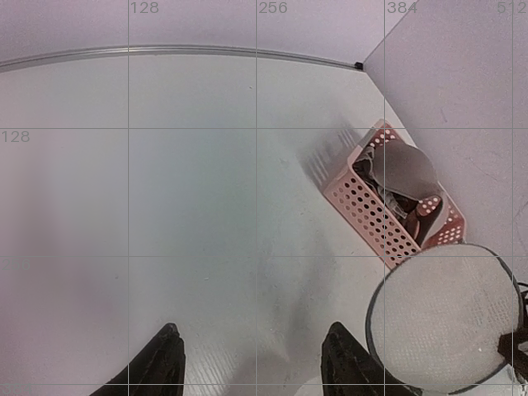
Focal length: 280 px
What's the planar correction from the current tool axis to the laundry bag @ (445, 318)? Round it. 17 cm right, 10 cm down
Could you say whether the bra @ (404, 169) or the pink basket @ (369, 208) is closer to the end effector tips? the pink basket
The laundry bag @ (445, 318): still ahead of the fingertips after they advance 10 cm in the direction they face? no
